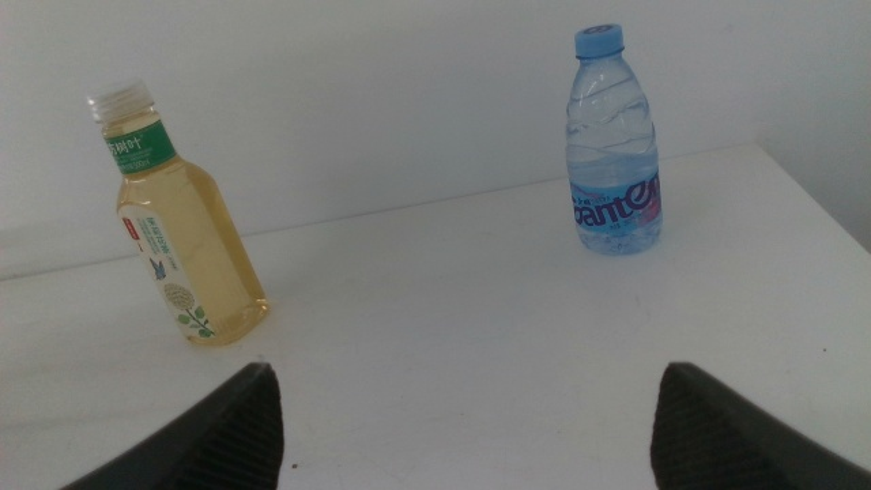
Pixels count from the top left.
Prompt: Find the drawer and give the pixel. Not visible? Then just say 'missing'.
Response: missing

Prompt: From end to end, how long is the tea bottle? Report lengths in millimetres. Not visible? Then just say 'missing'.
Response: 200 mm

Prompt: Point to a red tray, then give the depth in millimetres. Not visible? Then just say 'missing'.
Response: missing

